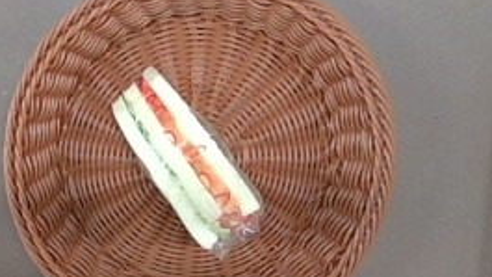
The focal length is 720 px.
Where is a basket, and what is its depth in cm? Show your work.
Pixel: (249, 47)
Endpoints: (6, 154), (392, 154)
Apparent size = 392 - 6 = 386 px
Physical size ~ 28.8 cm
Distance from the camera = focal length * physical size / apparent size = 720 * 28.8 / 386 = 53.7 cm
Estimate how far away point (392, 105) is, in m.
0.584
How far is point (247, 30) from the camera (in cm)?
56.0
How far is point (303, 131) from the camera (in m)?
0.576
